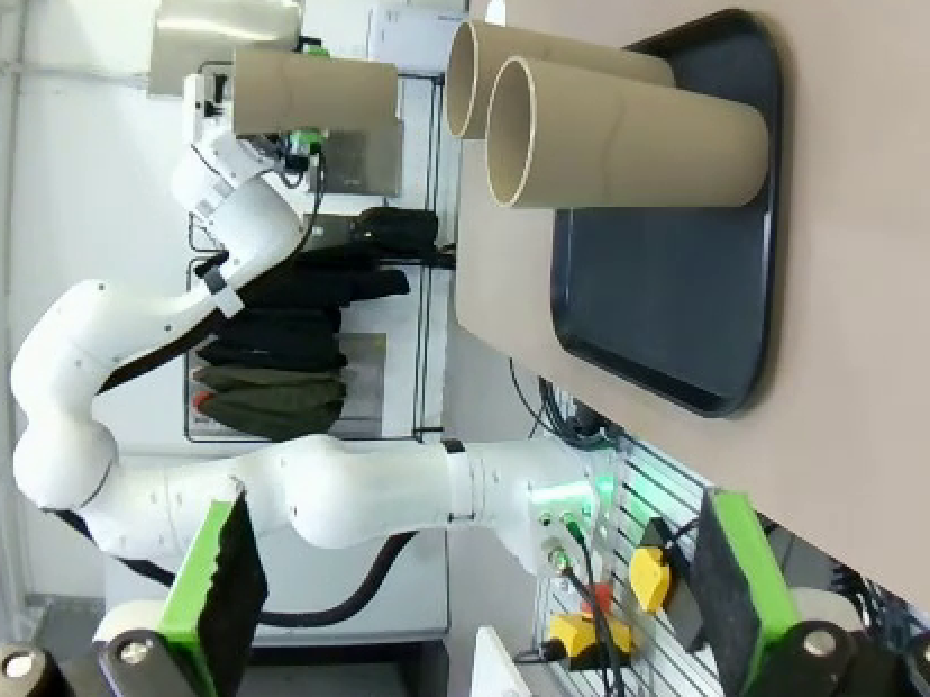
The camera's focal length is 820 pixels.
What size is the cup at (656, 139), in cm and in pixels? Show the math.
Real size ~ 17.0 cm
Opposite edges: (489, 130), (767, 146)
Apparent size = sqrt((767 - 489)**2 + (146 - 130)**2) = 278 px
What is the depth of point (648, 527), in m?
0.86
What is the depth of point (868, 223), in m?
0.38
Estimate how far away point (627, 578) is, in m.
0.92
